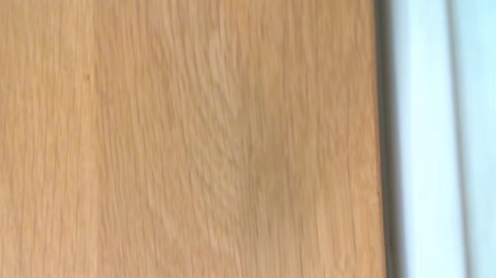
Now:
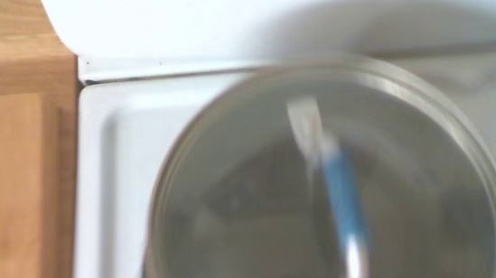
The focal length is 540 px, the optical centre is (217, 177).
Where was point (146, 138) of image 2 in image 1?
out of view
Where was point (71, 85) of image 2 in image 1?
out of view
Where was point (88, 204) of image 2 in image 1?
out of view
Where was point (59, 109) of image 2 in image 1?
out of view
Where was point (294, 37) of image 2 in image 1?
out of view
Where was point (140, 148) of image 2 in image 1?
out of view
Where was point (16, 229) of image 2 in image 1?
out of view
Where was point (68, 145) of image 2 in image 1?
out of view
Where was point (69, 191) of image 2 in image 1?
out of view
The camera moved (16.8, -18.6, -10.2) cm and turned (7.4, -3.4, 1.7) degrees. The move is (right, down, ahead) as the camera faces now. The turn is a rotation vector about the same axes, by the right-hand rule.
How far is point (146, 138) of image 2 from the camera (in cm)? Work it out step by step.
Same point in image 1: out of view, so can't triangulate
Depth by eye ≈ 33.2 cm
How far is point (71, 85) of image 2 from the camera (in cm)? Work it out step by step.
Same point in image 1: out of view, so can't triangulate
Depth by eye ≈ 35.3 cm
